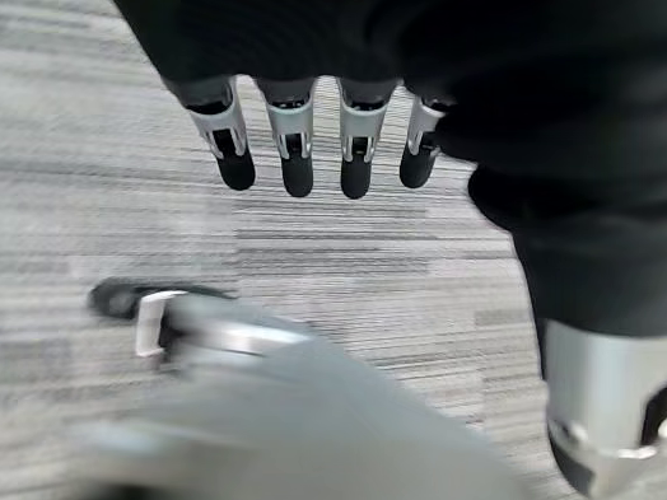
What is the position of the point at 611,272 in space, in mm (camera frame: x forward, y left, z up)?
(58, -42, -3)

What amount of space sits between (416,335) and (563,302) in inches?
26.07

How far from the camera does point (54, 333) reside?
0.509 meters

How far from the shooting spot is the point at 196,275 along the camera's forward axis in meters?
0.575

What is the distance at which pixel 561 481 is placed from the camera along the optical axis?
0.801 meters

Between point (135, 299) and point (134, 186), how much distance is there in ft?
0.557

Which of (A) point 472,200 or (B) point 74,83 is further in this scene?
(B) point 74,83

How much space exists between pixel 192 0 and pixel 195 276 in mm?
538

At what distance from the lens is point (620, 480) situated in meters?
0.081

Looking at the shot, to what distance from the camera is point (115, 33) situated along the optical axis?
575 mm

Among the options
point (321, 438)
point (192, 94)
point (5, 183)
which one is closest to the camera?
point (192, 94)

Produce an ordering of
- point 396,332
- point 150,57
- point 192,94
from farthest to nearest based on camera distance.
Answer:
point 396,332 > point 192,94 > point 150,57

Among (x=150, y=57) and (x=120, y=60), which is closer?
(x=150, y=57)

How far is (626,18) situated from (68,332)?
610 millimetres

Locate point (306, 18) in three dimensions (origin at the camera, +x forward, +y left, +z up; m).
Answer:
(0.069, 0.004, 0.038)

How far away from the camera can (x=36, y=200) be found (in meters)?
0.532

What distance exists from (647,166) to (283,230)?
0.603 meters

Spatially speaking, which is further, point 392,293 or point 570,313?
point 392,293

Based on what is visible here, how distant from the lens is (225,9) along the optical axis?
0.071m

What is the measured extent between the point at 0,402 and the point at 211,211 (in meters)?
0.343

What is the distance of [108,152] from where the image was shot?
1.847 ft

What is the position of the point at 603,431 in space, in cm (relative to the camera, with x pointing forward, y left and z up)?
(7.4, -5.4, -3.6)

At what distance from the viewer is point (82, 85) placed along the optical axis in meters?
0.558
